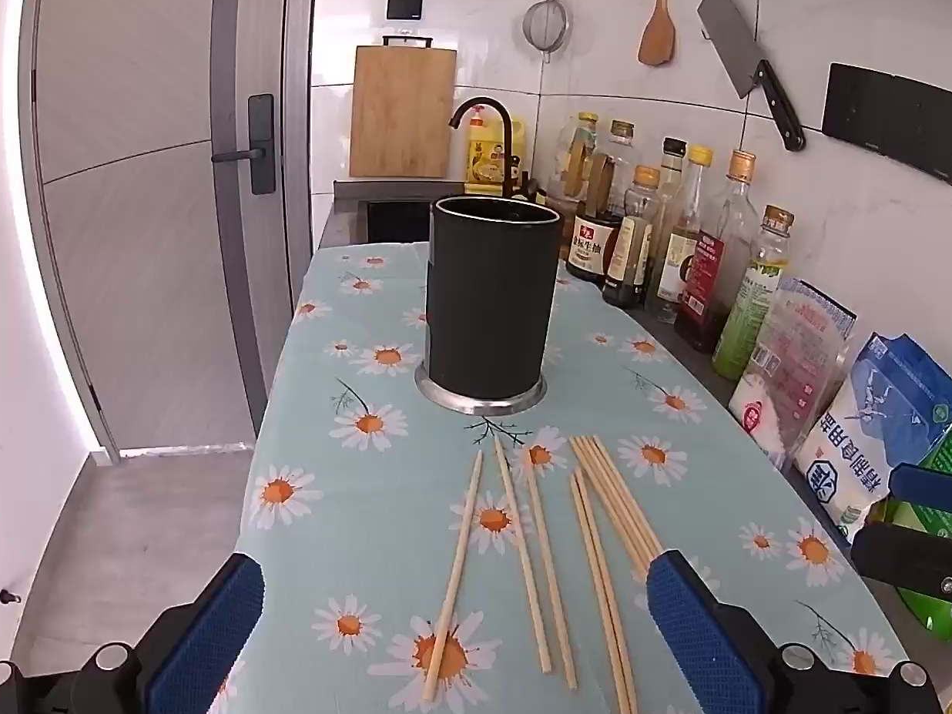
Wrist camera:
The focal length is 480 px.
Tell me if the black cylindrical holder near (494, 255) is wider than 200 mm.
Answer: No
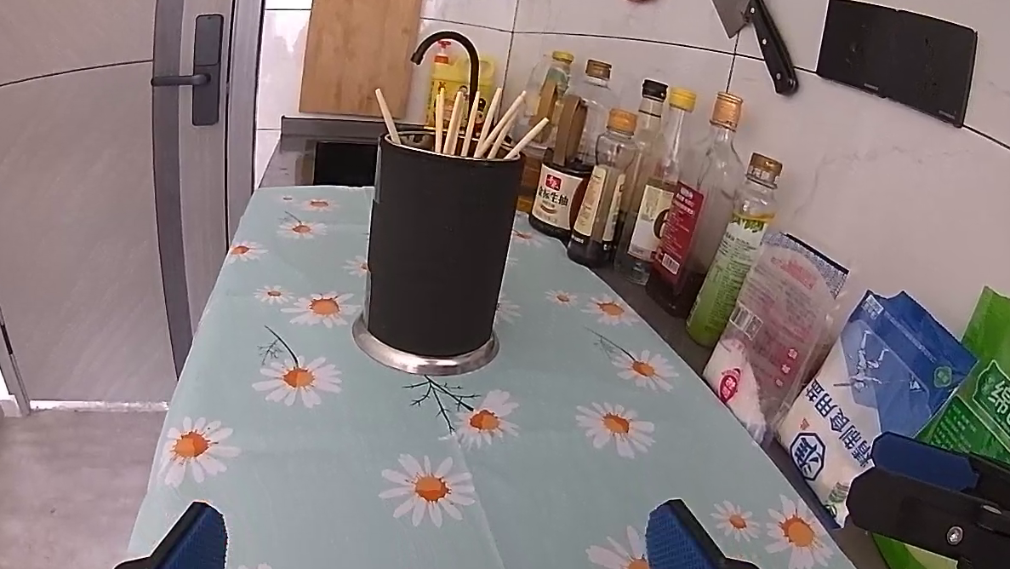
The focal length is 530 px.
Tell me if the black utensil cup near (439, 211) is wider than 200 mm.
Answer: No
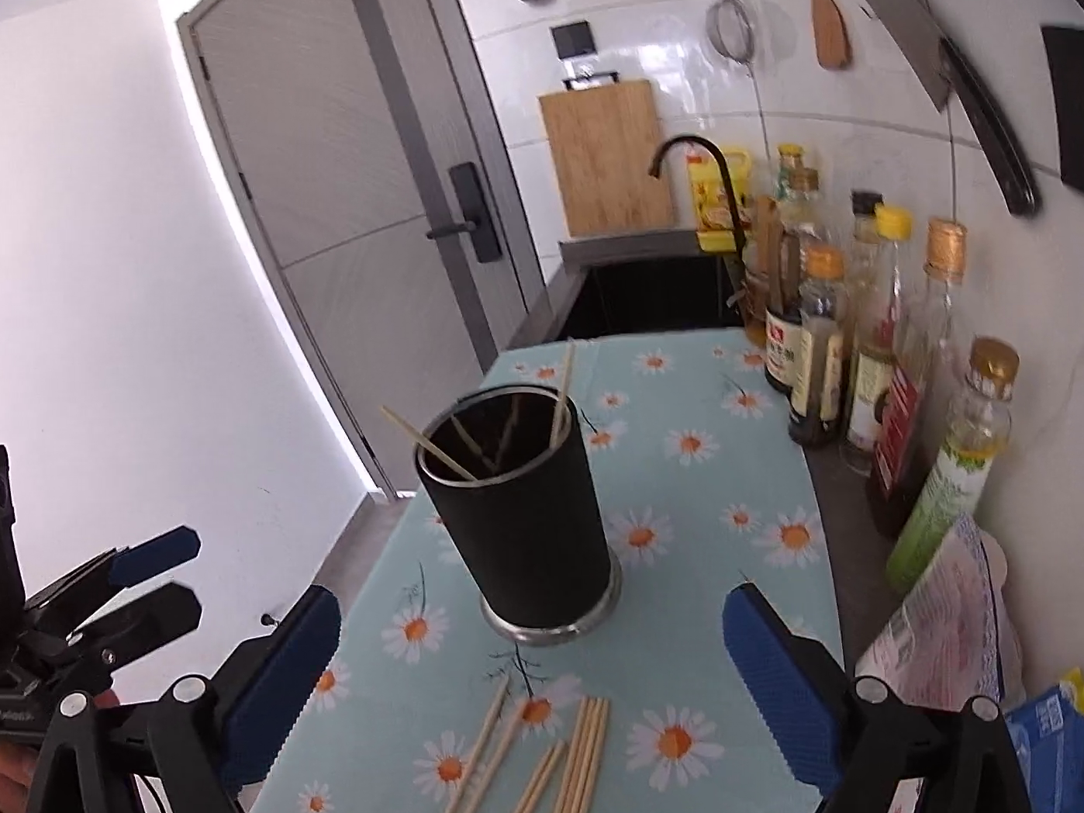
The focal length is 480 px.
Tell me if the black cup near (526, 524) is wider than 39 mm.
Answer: Yes
